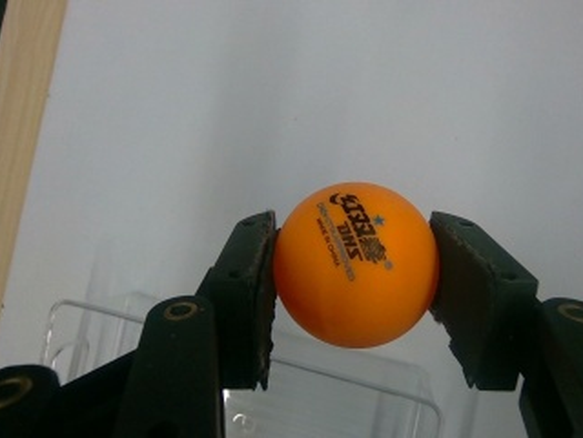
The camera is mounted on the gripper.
Q1. How wide is the orange ball, so I know how far to open the claw? [mm]
A1. 33 mm

Q2. Say the depth of the orange ball. [mm]
A2. 69 mm

